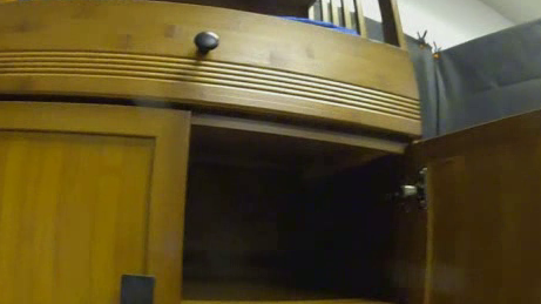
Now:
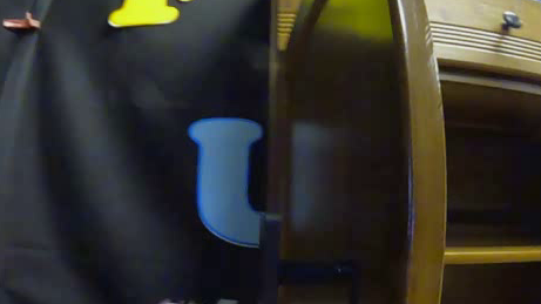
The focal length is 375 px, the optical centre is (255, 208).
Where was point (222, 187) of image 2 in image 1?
out of view
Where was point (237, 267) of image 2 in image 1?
out of view
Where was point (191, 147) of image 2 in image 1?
out of view
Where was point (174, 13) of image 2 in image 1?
out of view
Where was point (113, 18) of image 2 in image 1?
out of view
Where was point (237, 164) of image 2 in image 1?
out of view
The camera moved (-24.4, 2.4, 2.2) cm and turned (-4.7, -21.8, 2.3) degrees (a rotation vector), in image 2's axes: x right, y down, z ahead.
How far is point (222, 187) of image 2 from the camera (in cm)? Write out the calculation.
In image 1: out of view, so can't triangulate
Estimated depth ≈ 82.8 cm
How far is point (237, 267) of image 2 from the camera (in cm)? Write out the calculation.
In image 1: out of view, so can't triangulate
Estimated depth ≈ 81.0 cm
